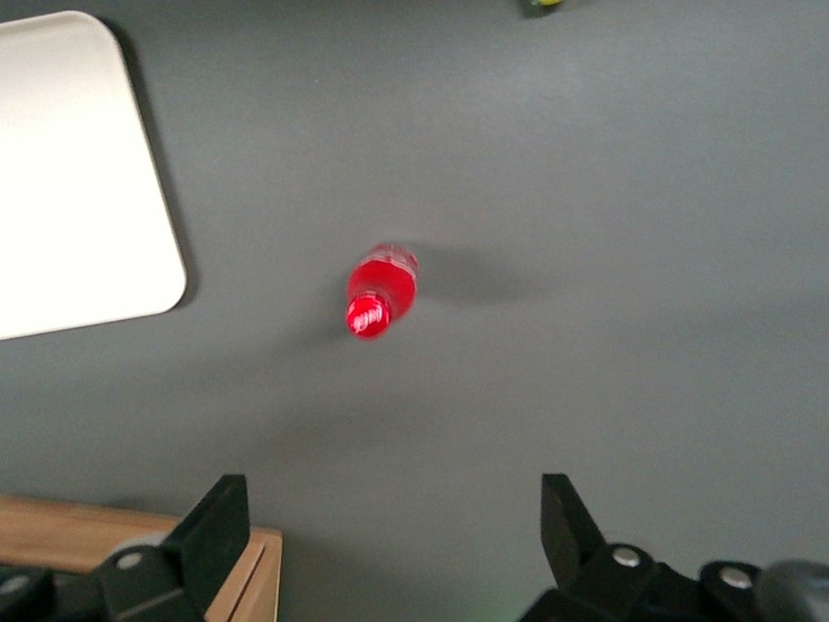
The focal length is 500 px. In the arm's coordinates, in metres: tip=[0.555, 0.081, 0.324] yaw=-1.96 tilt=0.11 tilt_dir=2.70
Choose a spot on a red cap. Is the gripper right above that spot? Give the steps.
Red cap: at (369, 311)
Where the gripper would land: (413, 286)
Error right in the image ≈ -0.022 m
Error up in the image ≈ 0.018 m (measured in the arm's xy plane; from this camera angle, the point appears below the landing spot)
Image right, in the arm's axes = (cos(yaw), sin(yaw)) = (cos(-1.96), sin(-1.96)) = (-0.379, -0.925)
Image up, in the arm's axes = (-sin(yaw), cos(yaw)) = (0.925, -0.379)
Move = error right × image right + error up × image up = -0.022 × (-0.379, -0.925) + 0.018 × (0.925, -0.379) = (0.025, 0.014) m
New position = tip + move = (0.555, 0.081) + (0.025, 0.014) = (0.580, 0.095) m
Length of the move = √(0.025² + 0.014²) = 0.029 m
Lined up (within 0.02 m)? 0.029 ≥ 0.02, so no
